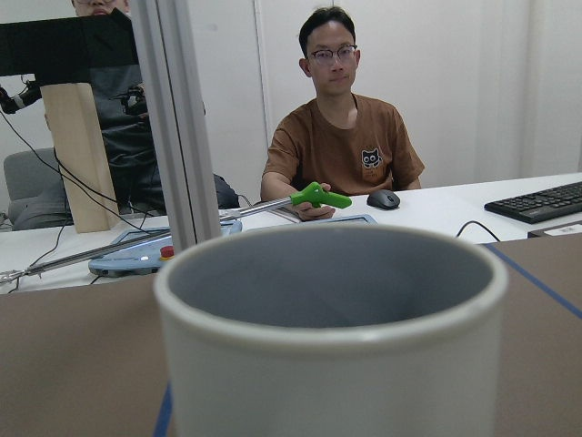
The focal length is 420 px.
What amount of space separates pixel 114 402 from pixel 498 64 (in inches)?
99.65

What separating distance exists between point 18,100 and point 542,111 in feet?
7.340

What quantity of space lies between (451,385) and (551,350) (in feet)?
1.181

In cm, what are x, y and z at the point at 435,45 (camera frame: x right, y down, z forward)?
(81.2, -97.6, 238.6)

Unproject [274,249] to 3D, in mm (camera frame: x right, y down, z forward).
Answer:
(-6, 11, 140)

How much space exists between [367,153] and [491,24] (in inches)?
56.40

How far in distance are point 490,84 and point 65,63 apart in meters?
2.179

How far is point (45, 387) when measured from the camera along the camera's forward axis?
379mm

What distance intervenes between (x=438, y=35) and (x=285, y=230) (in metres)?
2.591

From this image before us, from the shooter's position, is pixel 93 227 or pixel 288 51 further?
pixel 288 51

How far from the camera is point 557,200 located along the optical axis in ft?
3.374

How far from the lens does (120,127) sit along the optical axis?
1475 mm

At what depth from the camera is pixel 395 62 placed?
2.405m

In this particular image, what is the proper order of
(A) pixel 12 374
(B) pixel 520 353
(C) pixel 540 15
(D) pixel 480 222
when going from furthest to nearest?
(C) pixel 540 15 → (D) pixel 480 222 → (A) pixel 12 374 → (B) pixel 520 353

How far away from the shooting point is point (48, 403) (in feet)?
1.172

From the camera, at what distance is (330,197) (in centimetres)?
98.3

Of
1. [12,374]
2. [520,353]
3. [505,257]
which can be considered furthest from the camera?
[505,257]

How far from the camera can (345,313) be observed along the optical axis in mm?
144

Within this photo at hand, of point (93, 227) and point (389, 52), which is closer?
point (93, 227)

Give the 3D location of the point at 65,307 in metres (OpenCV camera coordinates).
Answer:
(-0.283, 0.113, 0.526)

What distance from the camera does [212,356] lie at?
0.080 m

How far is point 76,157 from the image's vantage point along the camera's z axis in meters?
1.115

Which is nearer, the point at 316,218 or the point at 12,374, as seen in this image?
the point at 12,374
